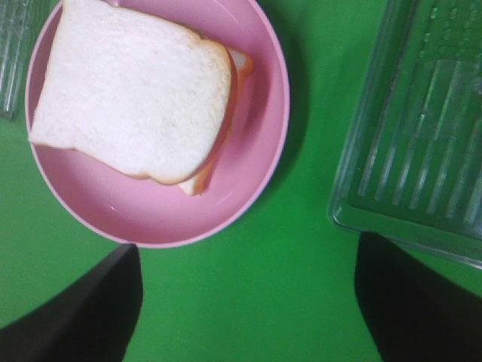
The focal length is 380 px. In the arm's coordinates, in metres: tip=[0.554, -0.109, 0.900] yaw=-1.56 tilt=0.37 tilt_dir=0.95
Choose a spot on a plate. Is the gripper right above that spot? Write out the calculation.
Plate: pixel (144, 213)
Spot straight below the gripper: (301, 181)
Error right in the picture: about -0.121 m
Error up in the picture: about -0.032 m
Picture right, in the arm's axes = (cos(yaw), sin(yaw)) = (cos(-1.56), sin(-1.56)) = (0.011, -1.000)
Picture up, in the arm's axes = (-sin(yaw), cos(yaw)) = (1.000, 0.011)
Move = error right * picture right + error up * picture up = -0.121 * (0.011, -1.000) + (-0.032) * (1.000, 0.011) = (-0.033, 0.121) m
Target = tip + move = (0.554, -0.109) + (-0.033, 0.121) = (0.521, 0.012) m
Distance to move = sqrt((-0.033)^2 + 0.121^2) = 0.125 m
Lined up (within 0.02 m)? 0.125 >= 0.02, so no
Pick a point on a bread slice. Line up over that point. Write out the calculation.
Bread slice: pixel (138, 96)
Spot straight below the gripper: (301, 181)
Error right in the picture: about -0.101 m
Error up in the picture: about 0.057 m
Picture right, in the arm's axes = (cos(yaw), sin(yaw)) = (cos(-1.56), sin(-1.56)) = (0.011, -1.000)
Picture up, in the arm's axes = (-sin(yaw), cos(yaw)) = (1.000, 0.011)
Move = error right * picture right + error up * picture up = -0.101 * (0.011, -1.000) + 0.057 * (1.000, 0.011) = (0.056, 0.102) m
Target = tip + move = (0.554, -0.109) + (0.056, 0.102) = (0.610, -0.007) m
Distance to move = sqrt(0.056^2 + 0.102^2) = 0.116 m
Lined up before moving (within 0.02 m)? 0.116 >= 0.02, so no
